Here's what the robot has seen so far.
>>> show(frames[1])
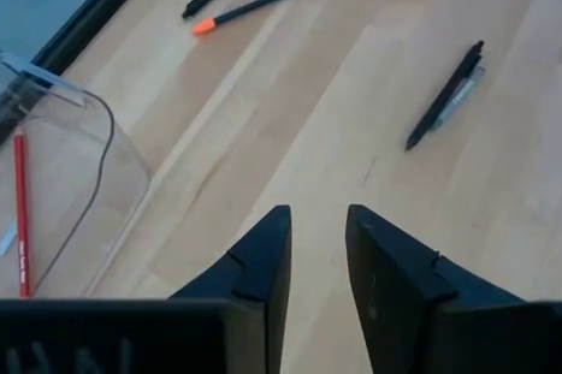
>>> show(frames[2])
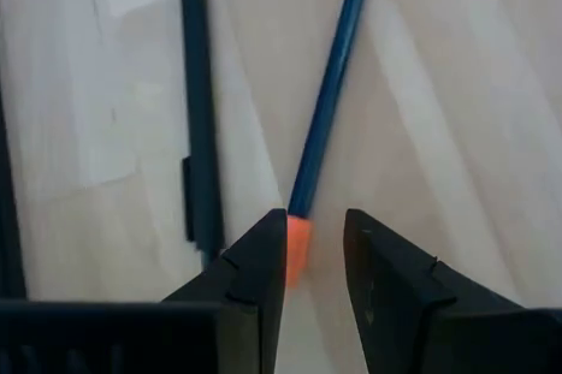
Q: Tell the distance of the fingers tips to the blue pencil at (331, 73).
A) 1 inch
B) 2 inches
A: B
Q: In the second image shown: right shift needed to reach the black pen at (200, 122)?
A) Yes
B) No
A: B
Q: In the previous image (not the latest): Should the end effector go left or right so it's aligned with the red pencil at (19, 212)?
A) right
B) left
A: B
